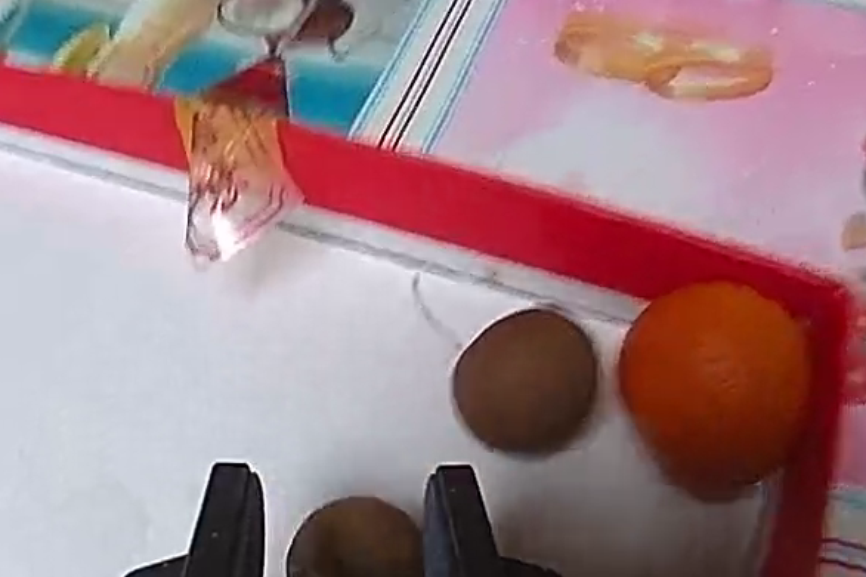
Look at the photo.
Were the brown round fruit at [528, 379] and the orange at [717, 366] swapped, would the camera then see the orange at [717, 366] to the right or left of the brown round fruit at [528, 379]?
left
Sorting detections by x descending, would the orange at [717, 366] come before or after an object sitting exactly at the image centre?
before
